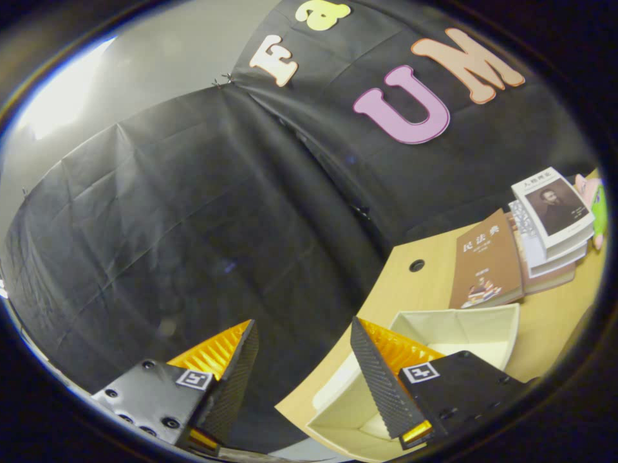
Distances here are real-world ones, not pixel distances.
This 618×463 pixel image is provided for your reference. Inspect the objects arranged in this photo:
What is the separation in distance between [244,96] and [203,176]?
0.627 meters

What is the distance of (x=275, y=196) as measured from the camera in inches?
31.40

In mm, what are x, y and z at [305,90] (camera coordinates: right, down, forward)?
(-11, -721, 742)

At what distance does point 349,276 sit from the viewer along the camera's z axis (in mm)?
831

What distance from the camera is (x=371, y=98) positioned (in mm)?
623

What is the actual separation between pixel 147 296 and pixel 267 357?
46.2 centimetres

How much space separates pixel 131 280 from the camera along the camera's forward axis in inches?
19.61

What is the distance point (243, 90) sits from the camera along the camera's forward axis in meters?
0.885

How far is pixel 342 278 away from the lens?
80.1 centimetres

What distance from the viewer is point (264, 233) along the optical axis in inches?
29.35

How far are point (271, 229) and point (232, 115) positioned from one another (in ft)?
2.351

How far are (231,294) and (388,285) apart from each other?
51.5cm

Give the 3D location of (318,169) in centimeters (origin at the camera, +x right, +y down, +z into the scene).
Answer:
(4.0, -30.0, 85.5)

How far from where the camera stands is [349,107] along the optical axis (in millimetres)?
699

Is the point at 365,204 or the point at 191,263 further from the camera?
the point at 365,204

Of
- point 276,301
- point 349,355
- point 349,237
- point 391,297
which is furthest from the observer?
point 349,237

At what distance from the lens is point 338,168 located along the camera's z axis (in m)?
0.887

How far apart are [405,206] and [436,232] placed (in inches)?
7.56

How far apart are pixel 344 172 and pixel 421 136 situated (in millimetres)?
384

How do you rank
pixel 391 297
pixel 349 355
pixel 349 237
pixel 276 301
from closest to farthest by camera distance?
pixel 349 355 → pixel 391 297 → pixel 276 301 → pixel 349 237

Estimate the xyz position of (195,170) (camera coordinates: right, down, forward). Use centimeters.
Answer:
(-44.4, -28.3, 71.5)

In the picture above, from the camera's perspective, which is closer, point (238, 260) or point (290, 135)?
point (238, 260)

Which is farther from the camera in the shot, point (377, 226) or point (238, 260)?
point (377, 226)
